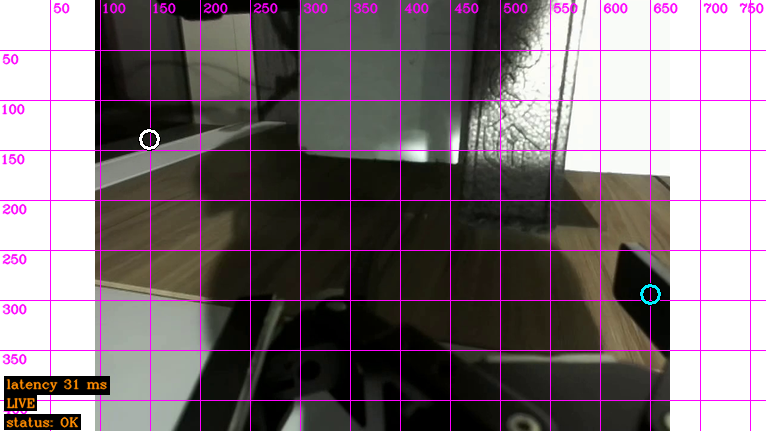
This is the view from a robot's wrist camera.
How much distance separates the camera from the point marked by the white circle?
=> 1.087 meters
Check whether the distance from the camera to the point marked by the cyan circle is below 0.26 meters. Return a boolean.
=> true
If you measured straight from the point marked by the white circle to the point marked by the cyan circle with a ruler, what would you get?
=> 1.163 meters
